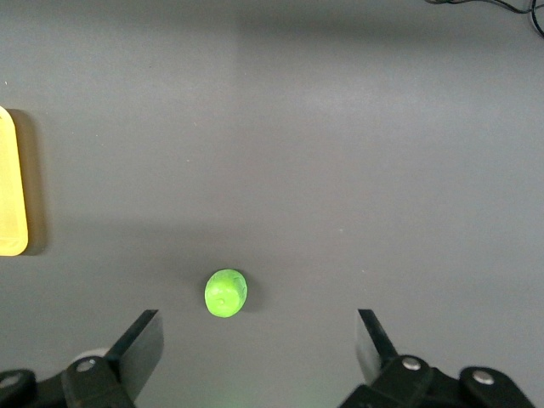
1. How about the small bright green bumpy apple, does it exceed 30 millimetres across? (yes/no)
Yes
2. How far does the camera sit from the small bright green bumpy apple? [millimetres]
538 millimetres
